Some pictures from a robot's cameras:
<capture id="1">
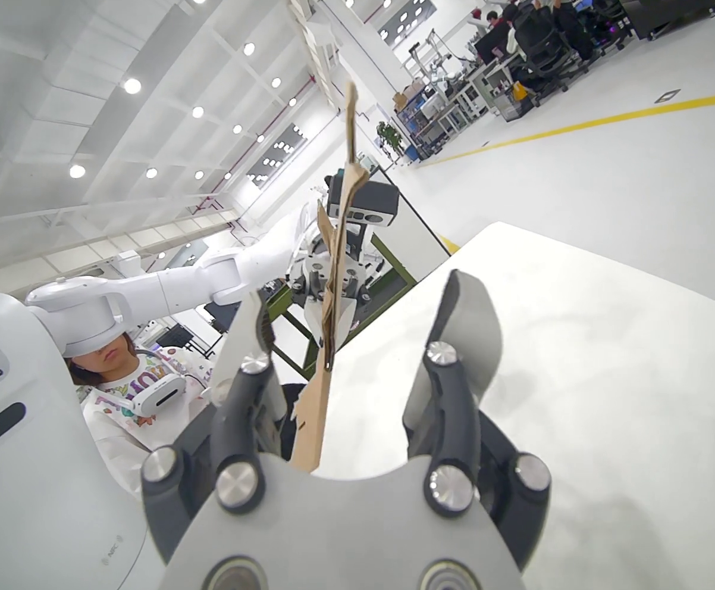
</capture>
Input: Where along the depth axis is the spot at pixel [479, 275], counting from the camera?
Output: Seen from the camera, the spot at pixel [479, 275] lies at a depth of 54 centimetres.
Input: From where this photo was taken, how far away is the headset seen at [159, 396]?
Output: Looking through the camera, the headset seen at [159, 396] is about 82 centimetres away.
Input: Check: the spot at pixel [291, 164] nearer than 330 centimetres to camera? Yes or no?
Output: No
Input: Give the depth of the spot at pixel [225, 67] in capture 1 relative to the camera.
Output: Looking through the camera, the spot at pixel [225, 67] in capture 1 is about 454 centimetres away.
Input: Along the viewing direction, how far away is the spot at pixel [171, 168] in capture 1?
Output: Along the camera's viewing axis, the spot at pixel [171, 168] in capture 1 is 559 centimetres out.
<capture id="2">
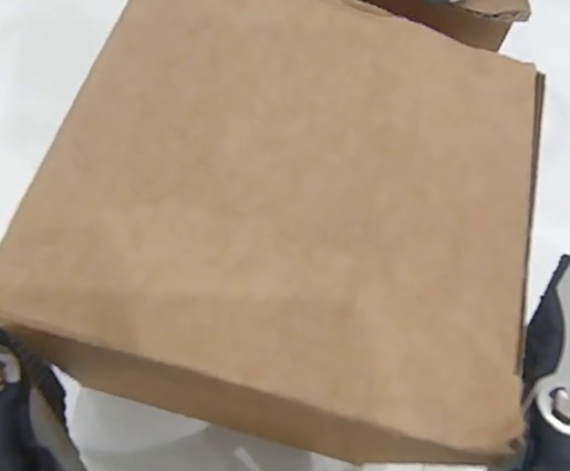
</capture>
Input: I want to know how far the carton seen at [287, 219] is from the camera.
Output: The distance from the camera to the carton seen at [287, 219] is 8 centimetres.
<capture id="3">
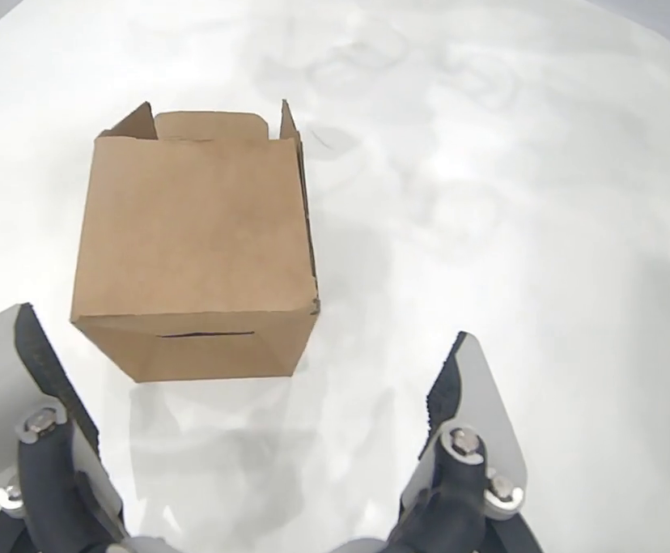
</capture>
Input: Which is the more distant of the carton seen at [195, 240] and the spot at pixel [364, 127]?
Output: Of the carton seen at [195, 240] and the spot at pixel [364, 127], the more remote from the camera is the spot at pixel [364, 127].
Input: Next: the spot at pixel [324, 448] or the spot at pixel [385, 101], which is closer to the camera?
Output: Of the spot at pixel [324, 448] and the spot at pixel [385, 101], the lower depth value goes to the spot at pixel [324, 448].
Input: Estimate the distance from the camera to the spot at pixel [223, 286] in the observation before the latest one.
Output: The image puts the spot at pixel [223, 286] in the observation before the latest one at a depth of 7 centimetres.
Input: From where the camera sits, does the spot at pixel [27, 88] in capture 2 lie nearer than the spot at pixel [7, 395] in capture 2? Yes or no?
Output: No
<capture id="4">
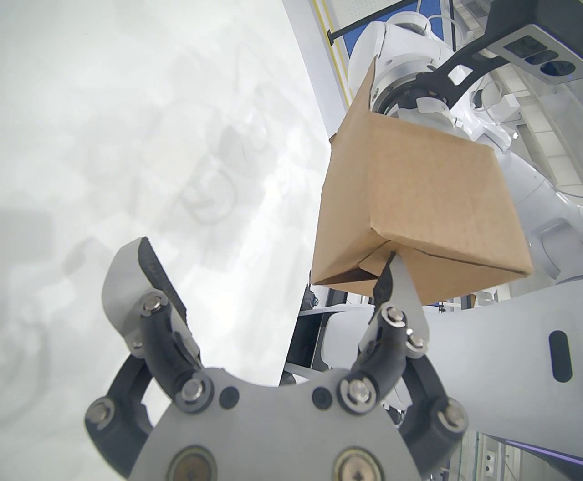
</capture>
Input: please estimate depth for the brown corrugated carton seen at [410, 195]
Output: The camera sees the brown corrugated carton seen at [410, 195] at a depth of 10 centimetres.
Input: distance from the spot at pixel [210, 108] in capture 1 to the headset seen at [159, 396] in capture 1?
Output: From the spot at pixel [210, 108] in capture 1 to the headset seen at [159, 396] in capture 1 it is 612 centimetres.
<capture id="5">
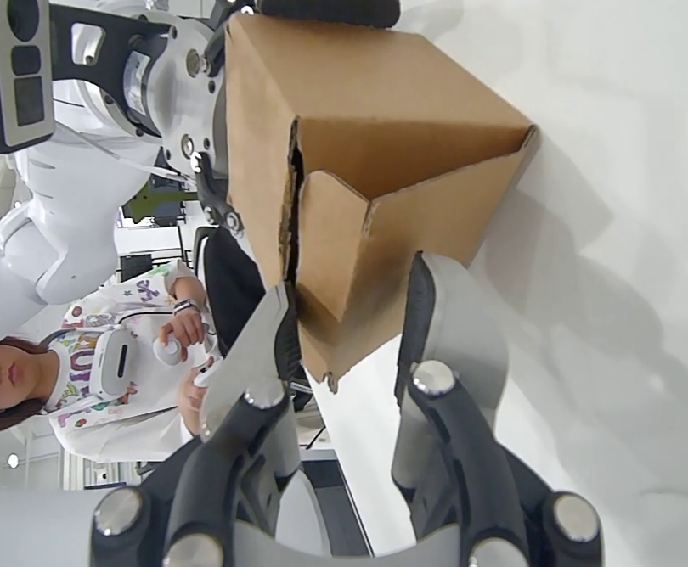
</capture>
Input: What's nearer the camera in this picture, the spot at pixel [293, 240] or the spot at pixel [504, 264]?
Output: Out of the spot at pixel [293, 240] and the spot at pixel [504, 264], closest to the camera is the spot at pixel [293, 240].
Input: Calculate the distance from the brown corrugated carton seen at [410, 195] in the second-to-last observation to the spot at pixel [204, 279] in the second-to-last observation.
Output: The actual distance between the brown corrugated carton seen at [410, 195] in the second-to-last observation and the spot at pixel [204, 279] in the second-to-last observation is close to 22 centimetres.
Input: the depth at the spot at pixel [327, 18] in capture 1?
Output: The spot at pixel [327, 18] in capture 1 has a depth from the camera of 429 centimetres.
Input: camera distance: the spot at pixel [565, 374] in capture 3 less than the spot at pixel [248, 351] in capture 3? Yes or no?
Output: No
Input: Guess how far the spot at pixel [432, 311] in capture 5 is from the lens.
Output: From the lens, the spot at pixel [432, 311] in capture 5 is about 10 centimetres away.
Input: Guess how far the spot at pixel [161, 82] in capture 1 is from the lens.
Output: The z-distance from the camera to the spot at pixel [161, 82] in capture 1 is 391 centimetres.
